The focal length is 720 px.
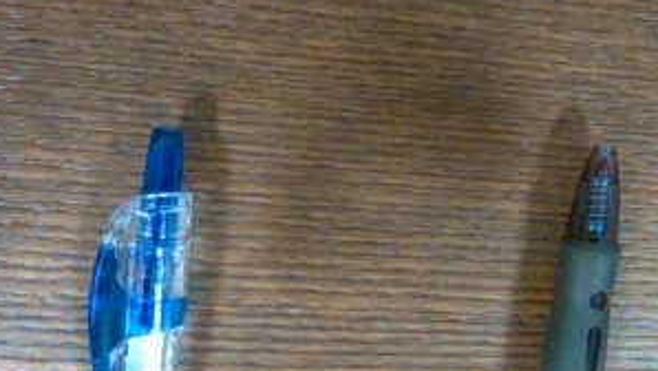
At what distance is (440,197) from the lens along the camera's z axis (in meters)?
0.128

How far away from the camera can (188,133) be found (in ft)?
0.423

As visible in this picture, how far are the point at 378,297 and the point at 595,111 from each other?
0.170 ft

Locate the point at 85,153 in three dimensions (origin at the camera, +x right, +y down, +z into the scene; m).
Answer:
(-0.041, -0.005, 0.131)

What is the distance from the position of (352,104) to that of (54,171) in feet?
0.170

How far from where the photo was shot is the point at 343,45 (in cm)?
12.5

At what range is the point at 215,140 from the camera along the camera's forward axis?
0.129m

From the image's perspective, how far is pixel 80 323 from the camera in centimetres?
13.5

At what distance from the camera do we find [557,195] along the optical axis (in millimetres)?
127

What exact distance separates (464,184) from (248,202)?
0.038 m

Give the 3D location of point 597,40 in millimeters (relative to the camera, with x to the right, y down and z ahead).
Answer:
(48, -26, 123)

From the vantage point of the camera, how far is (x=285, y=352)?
133 mm

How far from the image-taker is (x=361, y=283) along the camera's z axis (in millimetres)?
131

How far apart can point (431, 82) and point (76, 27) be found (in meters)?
0.060

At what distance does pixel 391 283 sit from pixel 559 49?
0.052 metres

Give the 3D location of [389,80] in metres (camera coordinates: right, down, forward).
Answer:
(0.011, -0.018, 0.126)

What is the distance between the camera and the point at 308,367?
0.134m

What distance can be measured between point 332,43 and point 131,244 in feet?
0.154
